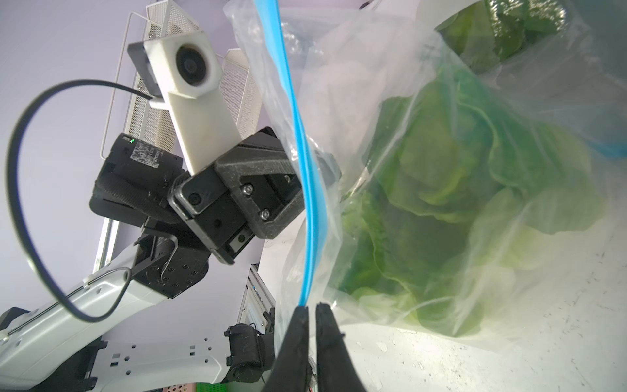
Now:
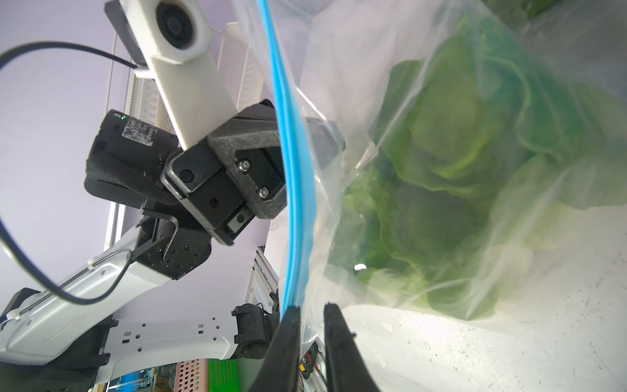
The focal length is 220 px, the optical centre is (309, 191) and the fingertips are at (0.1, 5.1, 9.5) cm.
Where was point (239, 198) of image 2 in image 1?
[241, 219]
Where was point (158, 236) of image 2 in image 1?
[157, 254]
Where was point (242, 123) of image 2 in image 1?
[248, 151]
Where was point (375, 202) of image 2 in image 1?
[368, 224]
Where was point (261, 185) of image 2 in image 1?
[262, 208]
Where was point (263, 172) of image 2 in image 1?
[264, 195]
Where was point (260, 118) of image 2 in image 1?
[264, 147]
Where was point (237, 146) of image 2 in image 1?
[243, 172]
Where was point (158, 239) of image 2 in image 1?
[157, 257]
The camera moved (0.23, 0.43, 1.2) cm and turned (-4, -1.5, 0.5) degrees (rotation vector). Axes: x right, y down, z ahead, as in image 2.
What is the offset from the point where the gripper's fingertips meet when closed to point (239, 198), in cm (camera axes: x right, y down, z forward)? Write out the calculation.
Match in image 1: (241, 219)
Lens distortion: small
Without the rotation = (241, 219) rotated by (4, 1.5, -0.5) degrees = (248, 204)
Parallax in x = 248 - 239 = 9 px, too small to triangulate
Estimated depth ≈ 15.5 cm
Right of the camera = (x - centre x) · depth / focal length = (239 - 309) · 15.5 / 220 = -4.9 cm
Down from the camera = (y - centre y) · depth / focal length = (198 - 191) · 15.5 / 220 = 0.5 cm
Offset = (right, down, depth) - fingertips = (-4.9, 0.5, 15.5) - (0.1, 5.1, 9.5) = (-5.0, -4.6, 6.0) cm
Between the fingers? no
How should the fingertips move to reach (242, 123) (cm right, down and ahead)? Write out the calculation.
Match in image 1: (248, 151)
Lens distortion: small, but non-square pixels can throw off triangulation
Estimated depth ≈ 13.3 cm
Right of the camera ≈ -4.1 cm
Down from the camera ≈ -3.8 cm
Offset = (right, down, depth) - fingertips = (-4.1, -3.8, 13.3) - (0.1, 5.1, 9.5) = (-4.2, -8.9, 3.8) cm
Between the fingers? no
